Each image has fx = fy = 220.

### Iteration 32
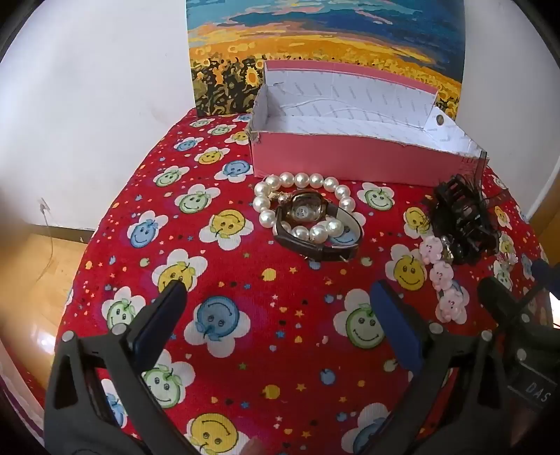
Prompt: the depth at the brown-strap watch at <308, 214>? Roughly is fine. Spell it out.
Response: sixteen centimetres

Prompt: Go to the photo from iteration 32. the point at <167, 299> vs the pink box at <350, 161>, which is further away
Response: the pink box at <350, 161>

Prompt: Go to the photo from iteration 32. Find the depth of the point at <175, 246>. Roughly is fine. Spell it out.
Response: fifteen centimetres


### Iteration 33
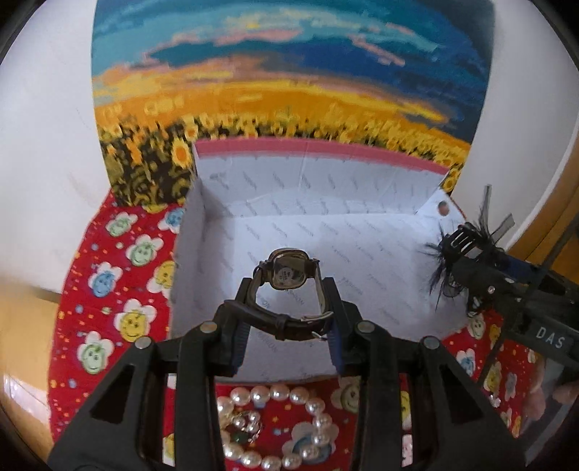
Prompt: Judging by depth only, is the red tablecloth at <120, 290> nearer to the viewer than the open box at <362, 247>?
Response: yep

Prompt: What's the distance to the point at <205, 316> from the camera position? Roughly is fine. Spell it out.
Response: fifteen centimetres

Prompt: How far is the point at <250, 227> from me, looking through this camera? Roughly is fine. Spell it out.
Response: twenty-two centimetres


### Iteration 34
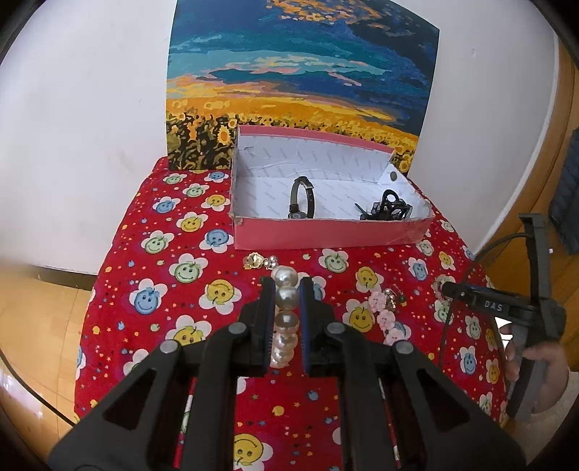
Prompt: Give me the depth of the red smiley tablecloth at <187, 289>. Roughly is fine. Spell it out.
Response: nineteen centimetres

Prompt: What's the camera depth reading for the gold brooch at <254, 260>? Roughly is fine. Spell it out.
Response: twenty-three centimetres

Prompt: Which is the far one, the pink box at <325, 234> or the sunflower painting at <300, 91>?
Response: the sunflower painting


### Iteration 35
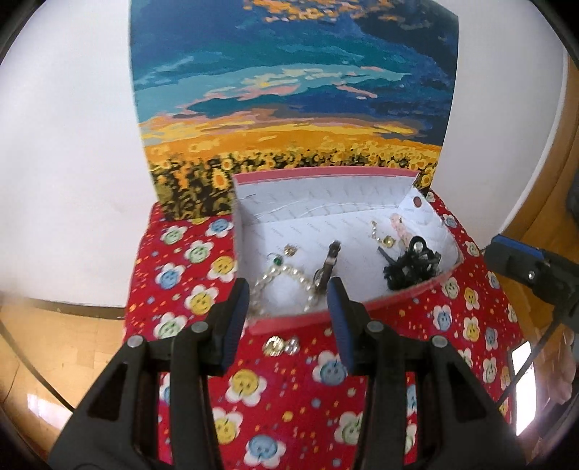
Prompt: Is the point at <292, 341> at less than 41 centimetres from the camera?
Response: yep

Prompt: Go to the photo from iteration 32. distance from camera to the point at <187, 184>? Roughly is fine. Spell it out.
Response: twenty centimetres

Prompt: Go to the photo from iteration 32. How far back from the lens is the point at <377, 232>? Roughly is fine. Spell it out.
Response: fifteen centimetres

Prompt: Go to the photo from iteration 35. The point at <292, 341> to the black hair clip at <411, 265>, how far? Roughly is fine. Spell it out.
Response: sixteen centimetres

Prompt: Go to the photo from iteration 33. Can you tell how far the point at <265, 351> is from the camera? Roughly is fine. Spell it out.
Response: fourteen centimetres

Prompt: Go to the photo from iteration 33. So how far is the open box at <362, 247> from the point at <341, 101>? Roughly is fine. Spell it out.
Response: fifteen centimetres

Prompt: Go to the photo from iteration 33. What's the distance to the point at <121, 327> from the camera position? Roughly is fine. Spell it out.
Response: thirteen centimetres

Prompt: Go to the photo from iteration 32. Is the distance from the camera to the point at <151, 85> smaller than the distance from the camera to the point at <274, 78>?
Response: nope

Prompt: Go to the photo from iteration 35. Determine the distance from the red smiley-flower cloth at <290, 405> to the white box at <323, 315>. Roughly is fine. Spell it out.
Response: ten centimetres

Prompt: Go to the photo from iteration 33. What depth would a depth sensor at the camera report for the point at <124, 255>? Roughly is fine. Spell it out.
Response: eighteen centimetres

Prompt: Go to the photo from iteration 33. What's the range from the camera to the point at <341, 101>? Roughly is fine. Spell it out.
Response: nineteen centimetres

